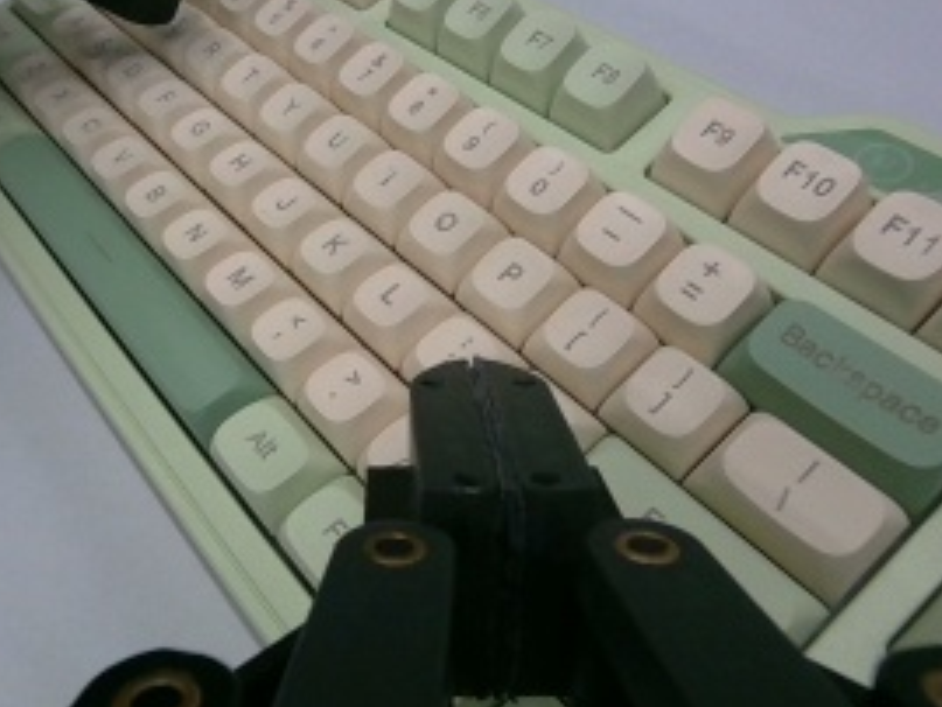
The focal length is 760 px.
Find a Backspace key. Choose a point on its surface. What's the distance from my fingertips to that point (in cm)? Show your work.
Where the fingertips would meet: at (465, 418), depth ≈ 11.2 cm
Backspace key: at (859, 404), depth ≈ 11.5 cm
Forward = object depth - fingertip depth = 11.5 - 11.2 = 0.3 cm
Right of the fingertips ≈ 6.0 cm
Down from the fingertips ≈ -0.2 cm
Total distance = sqrt(forward^2 + right^2 + down^2) = sqrt(0.3^2 + 6.0^2 + (-0.2)^2) = 6.0 cm
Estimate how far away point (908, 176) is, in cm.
13.9
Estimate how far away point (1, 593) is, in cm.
16.5
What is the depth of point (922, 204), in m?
0.124
